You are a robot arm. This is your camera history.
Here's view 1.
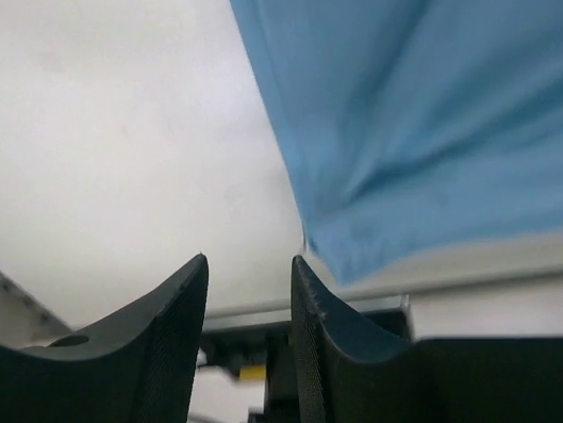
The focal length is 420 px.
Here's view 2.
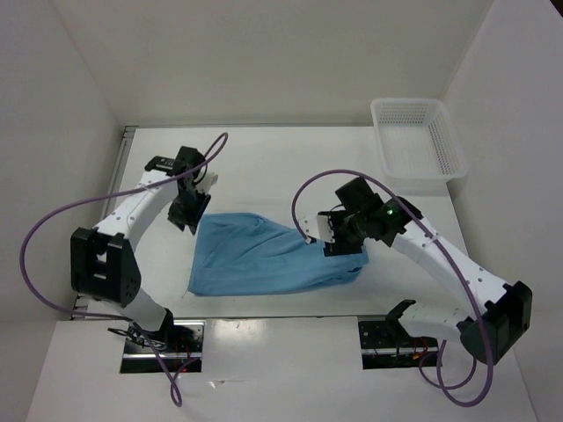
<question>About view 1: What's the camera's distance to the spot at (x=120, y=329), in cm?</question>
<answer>8</answer>
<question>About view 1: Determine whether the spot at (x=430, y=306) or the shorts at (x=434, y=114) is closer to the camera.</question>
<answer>shorts at (x=434, y=114)</answer>
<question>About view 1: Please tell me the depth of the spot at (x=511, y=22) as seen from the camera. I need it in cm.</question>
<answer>19</answer>
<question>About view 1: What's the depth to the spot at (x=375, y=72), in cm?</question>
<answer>21</answer>
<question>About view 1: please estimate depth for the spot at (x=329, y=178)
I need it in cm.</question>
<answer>25</answer>
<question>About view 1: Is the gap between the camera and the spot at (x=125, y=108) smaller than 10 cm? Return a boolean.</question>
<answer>False</answer>
